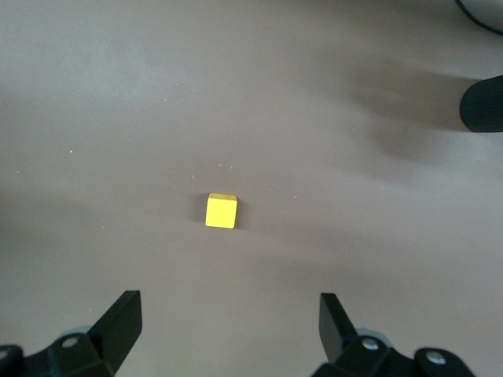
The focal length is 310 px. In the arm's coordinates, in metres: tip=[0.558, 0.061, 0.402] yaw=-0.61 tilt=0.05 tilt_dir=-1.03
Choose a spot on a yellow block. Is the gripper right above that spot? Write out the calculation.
Yellow block: pixel (222, 206)
Where the gripper would land: (236, 192)
Gap right in the picture ~ -0.023 m
Gap up in the picture ~ -0.016 m
Picture right, in the arm's axes = (cos(yaw), sin(yaw)) = (cos(-0.61), sin(-0.61)) = (0.820, -0.573)
Picture up, in the arm's axes = (-sin(yaw), cos(yaw)) = (0.573, 0.820)
Move = gap right * picture right + gap up * picture up = -0.023 * (0.820, -0.573) + (-0.016) * (0.573, 0.820) = (-0.028, 0.000) m
Goal = tip + move = (0.558, 0.061) + (-0.028, 0.000) = (0.530, 0.061) m
Length of the move = sqrt((-0.028)**2 + 0.000**2) = 0.028 m
Lined up (within 0.02 m)? 0.028 >= 0.02, so no
